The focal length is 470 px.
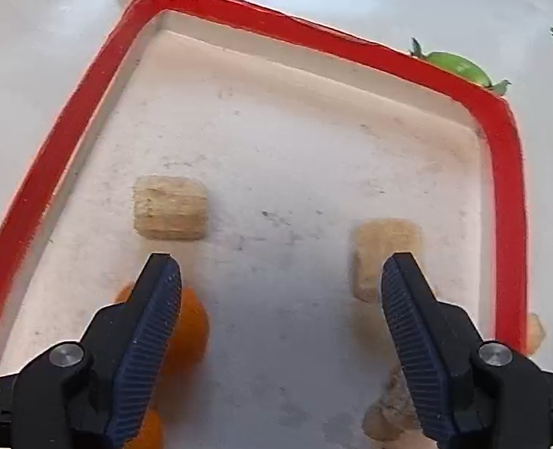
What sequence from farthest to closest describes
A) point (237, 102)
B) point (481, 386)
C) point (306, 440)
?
point (237, 102)
point (306, 440)
point (481, 386)

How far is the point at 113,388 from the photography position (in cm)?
7.6

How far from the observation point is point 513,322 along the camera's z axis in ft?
0.603

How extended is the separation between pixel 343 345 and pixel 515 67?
0.237 m

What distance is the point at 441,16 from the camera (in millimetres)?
295

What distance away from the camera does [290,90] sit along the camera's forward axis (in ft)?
0.765

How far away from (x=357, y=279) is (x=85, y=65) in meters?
0.167

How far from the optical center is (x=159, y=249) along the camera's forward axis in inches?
7.37

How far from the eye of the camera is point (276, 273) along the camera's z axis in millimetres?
194

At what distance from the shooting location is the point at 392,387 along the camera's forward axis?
18.4 cm

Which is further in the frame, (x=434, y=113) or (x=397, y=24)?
(x=397, y=24)

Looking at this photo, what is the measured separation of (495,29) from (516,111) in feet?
0.270

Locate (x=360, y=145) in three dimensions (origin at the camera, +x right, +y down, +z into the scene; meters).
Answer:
(0.042, -0.039, 0.229)

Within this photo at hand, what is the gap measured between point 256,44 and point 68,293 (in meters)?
0.155

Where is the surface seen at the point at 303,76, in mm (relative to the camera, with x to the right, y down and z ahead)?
(14, -78, 238)

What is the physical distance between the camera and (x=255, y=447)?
0.165 m

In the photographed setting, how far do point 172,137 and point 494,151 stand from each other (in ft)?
0.553

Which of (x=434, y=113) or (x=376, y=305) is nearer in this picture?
(x=376, y=305)

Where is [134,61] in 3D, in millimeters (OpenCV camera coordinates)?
(-73, -80, 219)

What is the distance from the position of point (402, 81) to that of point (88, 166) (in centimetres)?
16.4

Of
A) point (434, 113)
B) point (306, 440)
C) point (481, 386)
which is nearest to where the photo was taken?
point (481, 386)

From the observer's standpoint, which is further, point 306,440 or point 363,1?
point 363,1

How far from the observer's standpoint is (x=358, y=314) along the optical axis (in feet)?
0.637
